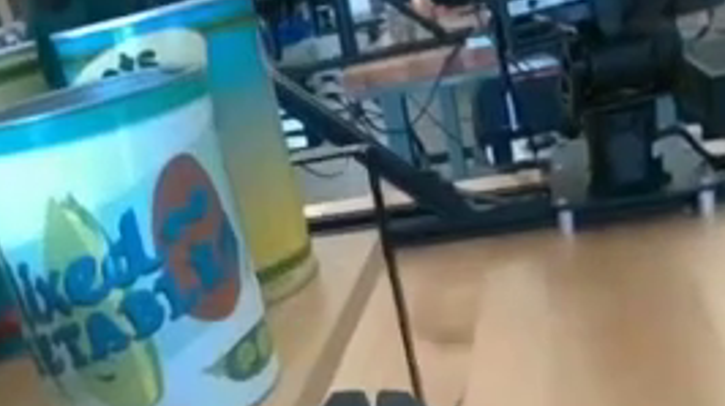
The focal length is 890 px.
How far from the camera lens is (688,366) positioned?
0.494 meters

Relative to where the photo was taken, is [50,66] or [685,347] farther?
[685,347]

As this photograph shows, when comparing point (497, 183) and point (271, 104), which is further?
point (497, 183)

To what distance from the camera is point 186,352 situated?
0.673 feet

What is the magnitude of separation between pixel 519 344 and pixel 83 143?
417 millimetres

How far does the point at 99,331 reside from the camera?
19.9 cm

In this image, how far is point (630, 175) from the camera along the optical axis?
0.754 m

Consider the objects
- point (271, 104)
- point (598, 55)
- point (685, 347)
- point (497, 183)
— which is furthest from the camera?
point (497, 183)

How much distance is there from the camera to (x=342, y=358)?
240 mm

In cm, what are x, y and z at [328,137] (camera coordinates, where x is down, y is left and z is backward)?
(-5.6, 3.2, -79.2)

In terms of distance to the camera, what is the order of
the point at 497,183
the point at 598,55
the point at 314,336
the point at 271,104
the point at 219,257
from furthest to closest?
the point at 497,183, the point at 598,55, the point at 271,104, the point at 314,336, the point at 219,257

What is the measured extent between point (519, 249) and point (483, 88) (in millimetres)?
1536

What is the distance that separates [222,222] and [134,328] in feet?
0.107

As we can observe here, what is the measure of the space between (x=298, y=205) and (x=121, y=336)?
4.46 inches

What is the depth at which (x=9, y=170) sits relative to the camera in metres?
0.194

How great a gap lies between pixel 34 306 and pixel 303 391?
7.0 cm

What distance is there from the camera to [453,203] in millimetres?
788

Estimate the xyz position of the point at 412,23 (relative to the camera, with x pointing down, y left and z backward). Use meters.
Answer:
(-0.496, -0.134, -2.549)

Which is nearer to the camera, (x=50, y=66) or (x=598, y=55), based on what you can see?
(x=50, y=66)

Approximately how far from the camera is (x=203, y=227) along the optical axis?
0.206m

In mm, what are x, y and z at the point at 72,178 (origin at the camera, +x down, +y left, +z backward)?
(-5, 64, -191)

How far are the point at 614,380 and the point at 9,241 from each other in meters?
0.377

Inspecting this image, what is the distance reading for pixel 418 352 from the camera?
57.6 cm
